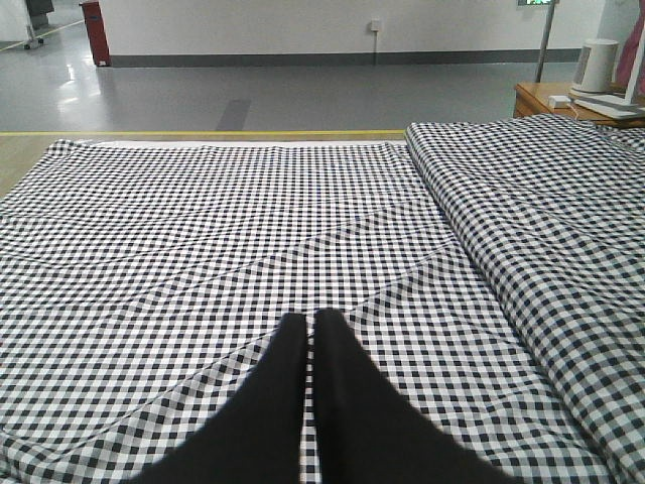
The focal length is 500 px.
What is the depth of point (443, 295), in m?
0.83
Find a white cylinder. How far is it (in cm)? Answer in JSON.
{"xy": [595, 71], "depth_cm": 178.8}
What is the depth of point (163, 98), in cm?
380.4
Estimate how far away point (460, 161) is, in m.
1.16
